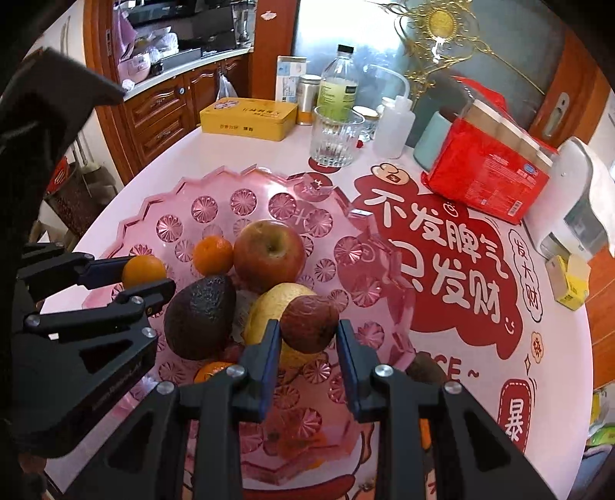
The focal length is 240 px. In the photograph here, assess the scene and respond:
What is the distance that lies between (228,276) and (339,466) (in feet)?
0.67

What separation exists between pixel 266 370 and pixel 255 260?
116 millimetres

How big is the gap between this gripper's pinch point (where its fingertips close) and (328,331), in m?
0.02

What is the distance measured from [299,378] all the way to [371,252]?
0.12 m

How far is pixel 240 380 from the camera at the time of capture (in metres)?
0.07

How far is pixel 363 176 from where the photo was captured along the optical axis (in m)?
0.36

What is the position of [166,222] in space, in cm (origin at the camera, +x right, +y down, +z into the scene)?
(-14.6, -4.4, 20.8)

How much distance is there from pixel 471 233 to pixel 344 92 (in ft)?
1.12

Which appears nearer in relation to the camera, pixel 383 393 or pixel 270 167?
pixel 383 393

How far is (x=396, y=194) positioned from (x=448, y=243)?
0.376 feet

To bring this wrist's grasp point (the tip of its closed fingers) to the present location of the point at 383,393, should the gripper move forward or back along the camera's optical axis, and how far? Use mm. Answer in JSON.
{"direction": "back", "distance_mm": 58}

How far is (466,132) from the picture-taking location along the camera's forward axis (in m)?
0.27

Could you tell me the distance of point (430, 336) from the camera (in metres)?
0.23

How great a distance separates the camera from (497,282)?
0.940 ft

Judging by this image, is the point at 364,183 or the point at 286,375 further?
the point at 364,183

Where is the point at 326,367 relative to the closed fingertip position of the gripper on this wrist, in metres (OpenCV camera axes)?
(0.014, 0.046, 0.048)

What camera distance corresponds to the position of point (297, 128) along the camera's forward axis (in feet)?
1.42

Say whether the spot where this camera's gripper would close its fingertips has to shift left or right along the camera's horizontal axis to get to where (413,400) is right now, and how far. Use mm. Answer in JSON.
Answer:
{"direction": "right", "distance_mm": 33}

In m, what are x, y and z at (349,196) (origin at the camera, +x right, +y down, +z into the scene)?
(0.061, -0.100, 0.332)

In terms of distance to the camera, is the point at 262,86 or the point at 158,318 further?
the point at 262,86

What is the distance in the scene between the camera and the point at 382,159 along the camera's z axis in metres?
0.41

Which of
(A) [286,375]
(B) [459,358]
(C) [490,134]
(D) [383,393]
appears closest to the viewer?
(D) [383,393]

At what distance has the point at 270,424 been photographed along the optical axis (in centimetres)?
13.9

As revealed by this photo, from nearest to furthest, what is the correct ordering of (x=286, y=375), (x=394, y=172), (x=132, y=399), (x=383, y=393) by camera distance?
1. (x=383, y=393)
2. (x=132, y=399)
3. (x=286, y=375)
4. (x=394, y=172)

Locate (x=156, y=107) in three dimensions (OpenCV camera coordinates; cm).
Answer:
(-80.4, -83.2, 84.2)

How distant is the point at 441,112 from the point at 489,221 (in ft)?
0.78

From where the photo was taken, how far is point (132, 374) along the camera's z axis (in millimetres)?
65
